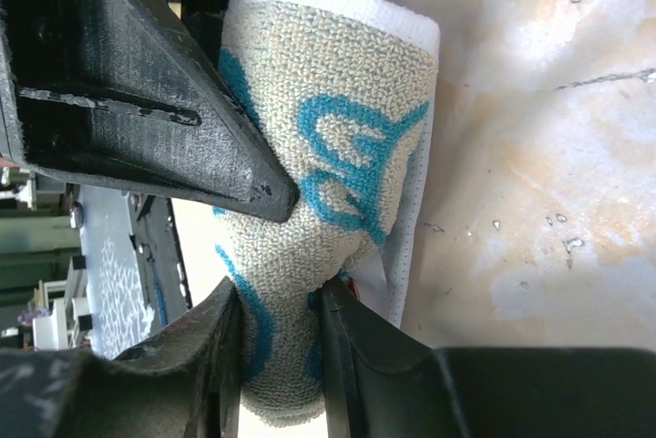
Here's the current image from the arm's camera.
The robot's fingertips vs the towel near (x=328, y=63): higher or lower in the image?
Lower.
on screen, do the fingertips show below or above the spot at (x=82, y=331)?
Above.
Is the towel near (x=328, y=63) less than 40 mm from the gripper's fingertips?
No.
